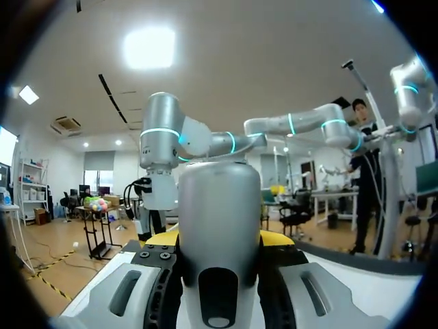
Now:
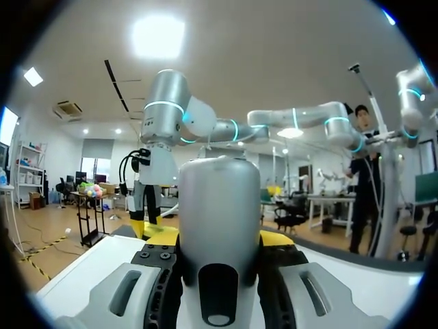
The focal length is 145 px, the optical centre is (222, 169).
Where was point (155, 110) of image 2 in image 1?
[151, 138]
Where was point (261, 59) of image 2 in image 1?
[254, 61]
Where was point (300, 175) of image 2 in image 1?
[302, 172]
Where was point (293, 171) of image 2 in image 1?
[295, 168]
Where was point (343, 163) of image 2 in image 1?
[345, 158]
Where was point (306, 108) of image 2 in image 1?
[302, 113]
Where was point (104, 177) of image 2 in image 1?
[108, 188]
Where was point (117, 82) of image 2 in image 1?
[113, 95]
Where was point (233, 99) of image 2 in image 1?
[229, 102]
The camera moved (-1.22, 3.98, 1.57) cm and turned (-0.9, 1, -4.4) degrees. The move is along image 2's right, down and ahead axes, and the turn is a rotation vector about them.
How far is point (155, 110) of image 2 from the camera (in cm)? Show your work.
Match in image 1: (151, 138)
Lens distortion: too large to triangulate
Depth by eye ≈ 26.1 cm
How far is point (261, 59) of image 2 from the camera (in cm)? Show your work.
Match in image 1: (254, 61)
Lens distortion: too large to triangulate
Depth by eye ≈ 156.5 cm
